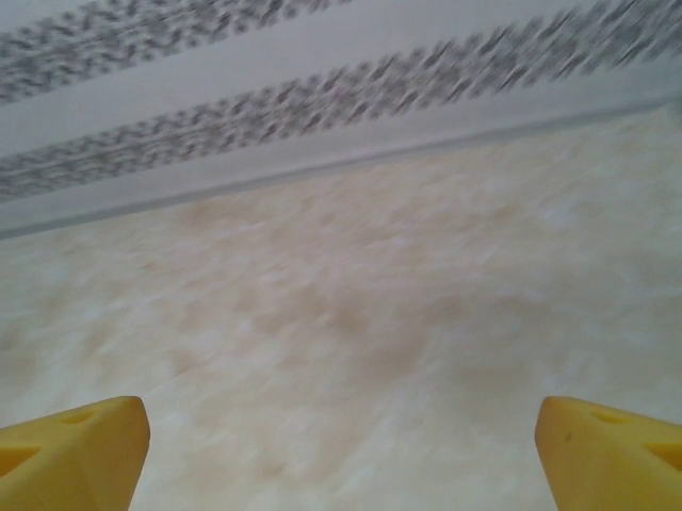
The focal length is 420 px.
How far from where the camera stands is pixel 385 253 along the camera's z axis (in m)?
0.416

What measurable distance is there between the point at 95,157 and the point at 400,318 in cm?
49.8

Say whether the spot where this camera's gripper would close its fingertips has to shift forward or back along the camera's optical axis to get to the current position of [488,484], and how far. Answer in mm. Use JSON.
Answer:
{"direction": "forward", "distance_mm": 168}

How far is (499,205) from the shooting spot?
16.42 inches

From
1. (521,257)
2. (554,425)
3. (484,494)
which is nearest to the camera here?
(554,425)

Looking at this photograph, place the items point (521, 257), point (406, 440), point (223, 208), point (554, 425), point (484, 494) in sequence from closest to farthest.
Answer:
point (554, 425) → point (484, 494) → point (406, 440) → point (521, 257) → point (223, 208)

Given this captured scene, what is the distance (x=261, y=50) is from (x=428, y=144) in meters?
0.224

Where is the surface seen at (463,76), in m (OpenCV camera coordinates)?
(0.139, -0.210, 0.475)

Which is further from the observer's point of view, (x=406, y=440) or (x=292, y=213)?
(x=292, y=213)

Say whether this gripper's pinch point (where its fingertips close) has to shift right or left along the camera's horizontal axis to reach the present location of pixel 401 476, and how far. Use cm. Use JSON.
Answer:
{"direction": "right", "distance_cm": 3.9}

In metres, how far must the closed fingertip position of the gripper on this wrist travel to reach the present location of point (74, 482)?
0.051

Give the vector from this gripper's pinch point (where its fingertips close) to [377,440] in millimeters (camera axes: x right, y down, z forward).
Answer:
(25, 93, 205)

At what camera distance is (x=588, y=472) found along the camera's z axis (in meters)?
0.076

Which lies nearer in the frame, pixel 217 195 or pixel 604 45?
pixel 604 45

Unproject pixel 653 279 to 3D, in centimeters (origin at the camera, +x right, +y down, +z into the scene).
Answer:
(24.3, 1.5, 32.2)

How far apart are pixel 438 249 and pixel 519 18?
10.15 inches

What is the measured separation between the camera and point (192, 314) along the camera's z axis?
0.432m

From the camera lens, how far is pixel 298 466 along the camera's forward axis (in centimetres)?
30.0

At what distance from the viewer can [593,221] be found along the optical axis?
37.3 cm

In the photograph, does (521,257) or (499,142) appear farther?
(499,142)

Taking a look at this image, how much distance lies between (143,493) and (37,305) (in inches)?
12.78

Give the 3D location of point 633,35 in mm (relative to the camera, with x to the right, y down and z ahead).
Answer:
(305, -234, 433)

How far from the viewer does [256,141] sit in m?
0.553

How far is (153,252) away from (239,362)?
8.93 inches

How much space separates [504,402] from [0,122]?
69.1 cm

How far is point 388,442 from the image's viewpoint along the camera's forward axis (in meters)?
0.295

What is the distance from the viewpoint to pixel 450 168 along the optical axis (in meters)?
0.475
